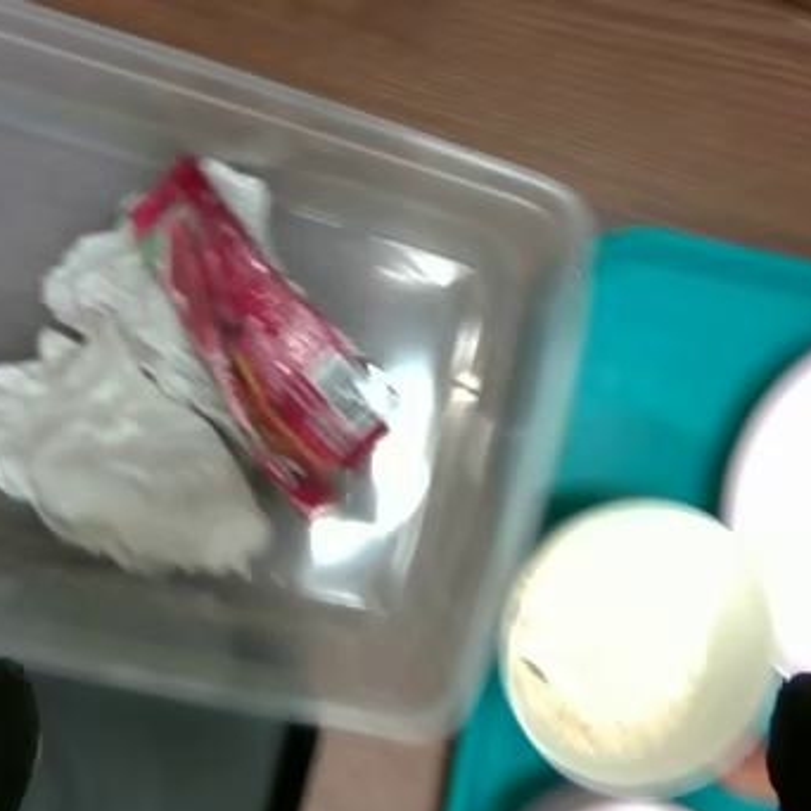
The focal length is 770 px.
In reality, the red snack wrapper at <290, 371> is 45 millimetres wide.
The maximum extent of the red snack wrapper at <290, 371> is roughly 129 millimetres.
